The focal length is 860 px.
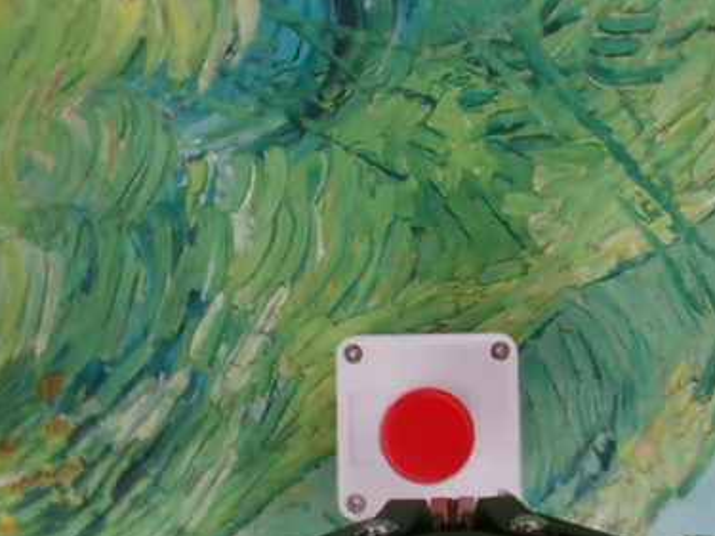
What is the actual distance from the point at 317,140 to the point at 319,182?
0.020 m

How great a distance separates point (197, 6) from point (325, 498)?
240 millimetres

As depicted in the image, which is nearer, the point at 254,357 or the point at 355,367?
the point at 355,367

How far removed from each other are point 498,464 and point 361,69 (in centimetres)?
19.8

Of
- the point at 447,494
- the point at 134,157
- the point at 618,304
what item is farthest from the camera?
the point at 134,157

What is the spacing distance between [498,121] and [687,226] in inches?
4.04

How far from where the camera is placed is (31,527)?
0.421 meters

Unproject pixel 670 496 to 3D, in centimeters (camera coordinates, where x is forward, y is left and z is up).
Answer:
(38.9, -14.6, -10.7)

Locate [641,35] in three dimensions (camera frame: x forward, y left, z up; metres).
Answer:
(0.401, -0.135, 0.111)

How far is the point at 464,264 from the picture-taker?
1.330 feet

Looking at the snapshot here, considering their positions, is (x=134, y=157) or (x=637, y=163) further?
(x=134, y=157)

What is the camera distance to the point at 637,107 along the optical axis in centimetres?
40.0

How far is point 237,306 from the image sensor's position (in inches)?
16.36

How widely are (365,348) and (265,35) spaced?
0.170m

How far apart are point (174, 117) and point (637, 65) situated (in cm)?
22.1

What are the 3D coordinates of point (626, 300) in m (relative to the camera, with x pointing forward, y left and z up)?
(0.396, -0.127, -0.015)

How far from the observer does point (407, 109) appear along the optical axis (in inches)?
16.23

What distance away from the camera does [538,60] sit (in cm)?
40.6

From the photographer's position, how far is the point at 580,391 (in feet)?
1.299

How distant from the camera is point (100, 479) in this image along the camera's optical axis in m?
0.418

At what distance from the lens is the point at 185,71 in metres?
0.424

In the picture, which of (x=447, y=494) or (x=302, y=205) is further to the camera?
(x=302, y=205)

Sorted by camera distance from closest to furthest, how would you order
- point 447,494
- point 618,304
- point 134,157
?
1. point 447,494
2. point 618,304
3. point 134,157
